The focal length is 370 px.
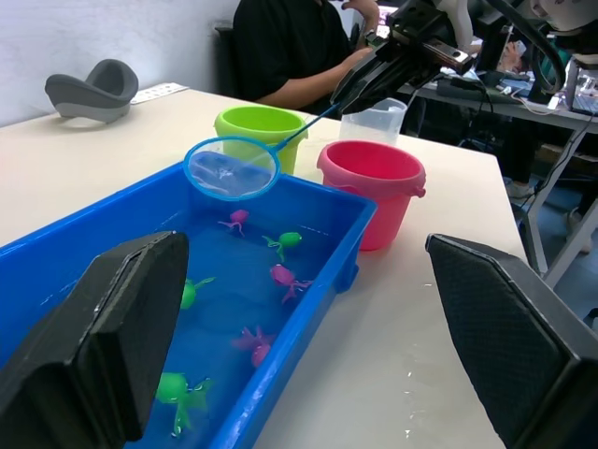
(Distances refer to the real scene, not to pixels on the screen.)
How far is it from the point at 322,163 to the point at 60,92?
19.99 inches

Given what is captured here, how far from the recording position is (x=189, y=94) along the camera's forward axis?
2.960ft

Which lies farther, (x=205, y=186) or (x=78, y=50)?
(x=78, y=50)

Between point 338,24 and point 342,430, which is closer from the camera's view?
point 342,430

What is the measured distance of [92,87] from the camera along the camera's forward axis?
63.7cm

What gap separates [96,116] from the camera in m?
0.66

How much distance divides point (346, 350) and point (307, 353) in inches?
1.25

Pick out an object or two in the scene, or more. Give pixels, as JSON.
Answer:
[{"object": "clear cup", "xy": [377, 119]}]

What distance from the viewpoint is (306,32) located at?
3.464 ft

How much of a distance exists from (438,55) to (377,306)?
219mm

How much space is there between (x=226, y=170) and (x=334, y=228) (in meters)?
0.12

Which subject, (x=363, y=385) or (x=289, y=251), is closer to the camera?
(x=363, y=385)

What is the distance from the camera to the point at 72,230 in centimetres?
28.0

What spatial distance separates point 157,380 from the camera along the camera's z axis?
7.6cm

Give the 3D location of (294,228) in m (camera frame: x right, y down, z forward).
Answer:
(0.000, 0.007, 0.370)

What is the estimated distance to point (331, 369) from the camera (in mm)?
274

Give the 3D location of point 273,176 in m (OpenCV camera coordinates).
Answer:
(-0.020, -0.042, 0.336)

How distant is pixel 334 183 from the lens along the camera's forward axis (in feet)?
1.21
